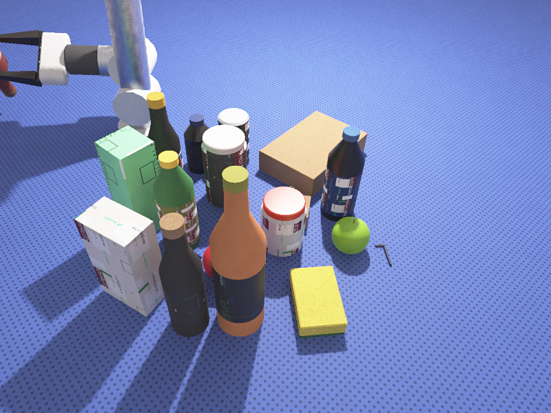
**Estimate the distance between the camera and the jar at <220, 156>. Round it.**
78 centimetres

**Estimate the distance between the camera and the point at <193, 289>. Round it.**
60 centimetres

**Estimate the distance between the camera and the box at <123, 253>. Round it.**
59 centimetres

